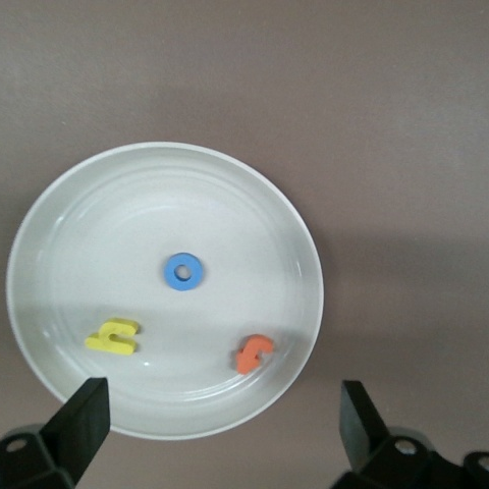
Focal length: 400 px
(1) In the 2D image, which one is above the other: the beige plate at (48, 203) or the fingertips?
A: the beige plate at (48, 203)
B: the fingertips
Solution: A
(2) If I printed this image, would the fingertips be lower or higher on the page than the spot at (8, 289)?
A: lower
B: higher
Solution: A
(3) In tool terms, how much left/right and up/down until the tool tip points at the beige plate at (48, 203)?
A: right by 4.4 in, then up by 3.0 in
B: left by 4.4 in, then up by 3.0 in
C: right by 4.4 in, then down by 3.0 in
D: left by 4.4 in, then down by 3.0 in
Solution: B
